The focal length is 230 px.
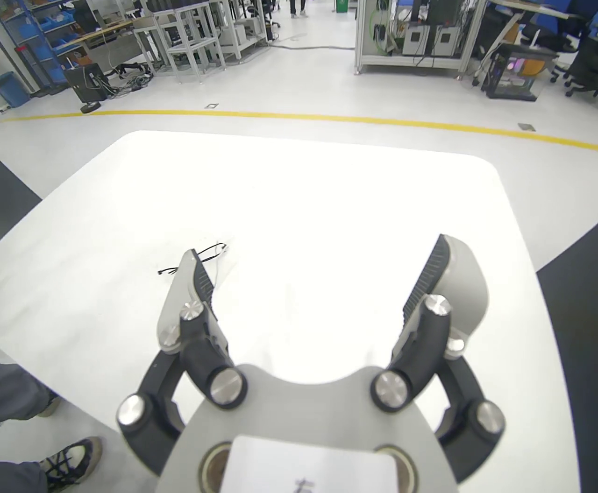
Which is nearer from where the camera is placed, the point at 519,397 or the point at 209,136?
the point at 519,397

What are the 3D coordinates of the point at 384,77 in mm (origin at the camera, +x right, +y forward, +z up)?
(941, 2667, 1944)

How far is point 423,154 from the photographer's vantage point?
505 millimetres

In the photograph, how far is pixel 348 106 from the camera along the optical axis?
2.21 m

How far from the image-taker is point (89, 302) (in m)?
0.32

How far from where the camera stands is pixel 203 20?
104.79 inches

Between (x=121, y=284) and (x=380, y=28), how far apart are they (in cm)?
344.7

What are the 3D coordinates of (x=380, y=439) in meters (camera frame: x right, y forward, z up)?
(0.017, 0.049, -0.046)

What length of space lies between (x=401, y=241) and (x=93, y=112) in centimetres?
419.0

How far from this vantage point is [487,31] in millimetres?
2291

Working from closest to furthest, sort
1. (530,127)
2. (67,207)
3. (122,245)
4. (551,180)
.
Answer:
1. (122,245)
2. (67,207)
3. (551,180)
4. (530,127)

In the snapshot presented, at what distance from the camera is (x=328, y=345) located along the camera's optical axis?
0.27 m

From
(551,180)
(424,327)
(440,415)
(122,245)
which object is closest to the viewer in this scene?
(424,327)

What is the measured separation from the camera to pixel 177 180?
0.50m

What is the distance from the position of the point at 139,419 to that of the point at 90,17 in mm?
5203

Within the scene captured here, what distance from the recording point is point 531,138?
172.7 cm

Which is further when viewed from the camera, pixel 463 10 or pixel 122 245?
pixel 463 10

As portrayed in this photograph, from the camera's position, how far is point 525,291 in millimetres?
294

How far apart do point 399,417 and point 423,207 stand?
40.9cm

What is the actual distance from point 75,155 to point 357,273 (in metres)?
3.00

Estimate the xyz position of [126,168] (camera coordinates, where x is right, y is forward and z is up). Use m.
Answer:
(-0.468, 0.548, 0.178)

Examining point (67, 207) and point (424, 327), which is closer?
point (424, 327)

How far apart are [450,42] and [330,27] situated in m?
3.03
